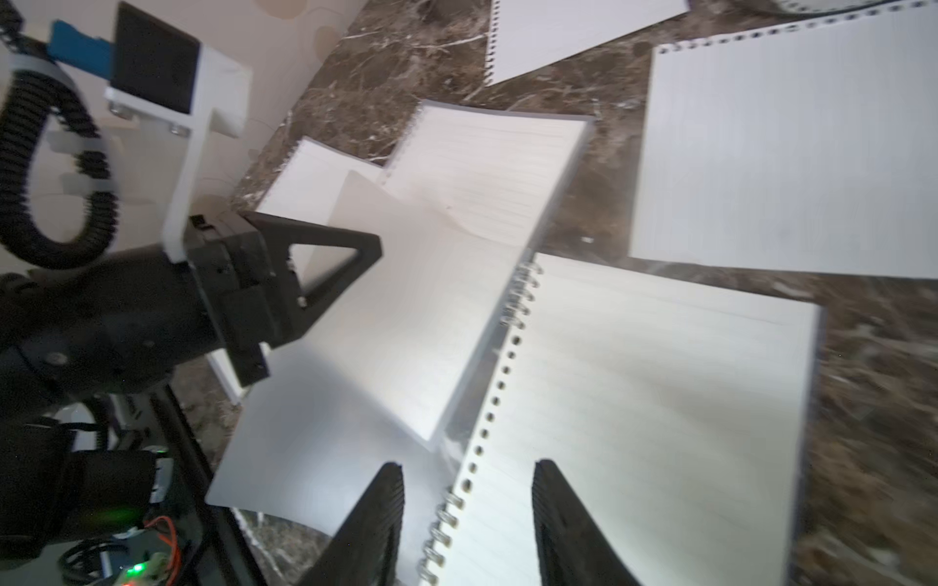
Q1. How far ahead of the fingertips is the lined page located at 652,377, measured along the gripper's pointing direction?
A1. 79 mm

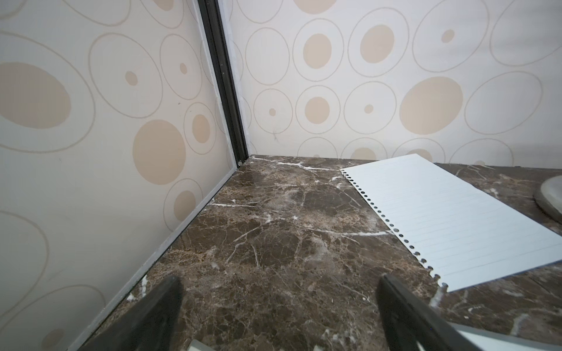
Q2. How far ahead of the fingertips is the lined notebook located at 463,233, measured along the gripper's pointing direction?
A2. 134 mm

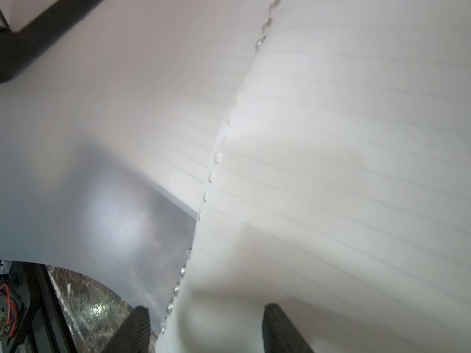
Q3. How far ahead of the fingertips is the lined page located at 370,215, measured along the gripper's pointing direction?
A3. 7 mm

